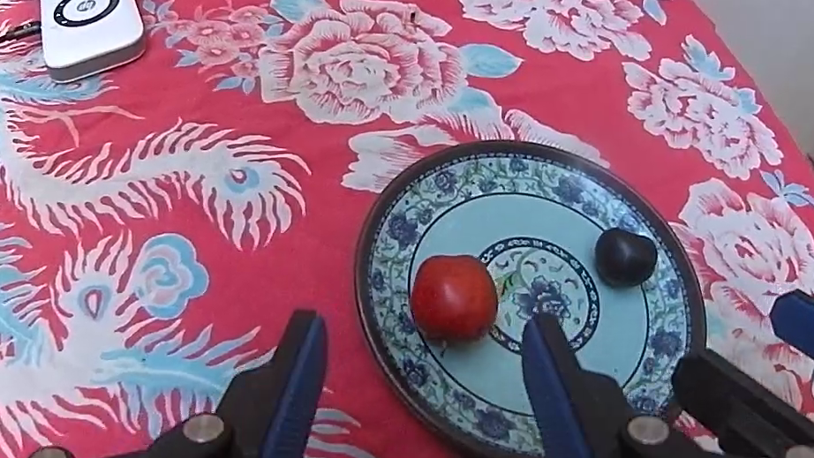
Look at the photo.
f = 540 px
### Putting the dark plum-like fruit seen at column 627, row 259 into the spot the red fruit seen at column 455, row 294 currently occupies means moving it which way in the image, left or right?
left

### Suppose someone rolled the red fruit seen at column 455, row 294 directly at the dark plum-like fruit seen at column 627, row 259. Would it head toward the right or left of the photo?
right

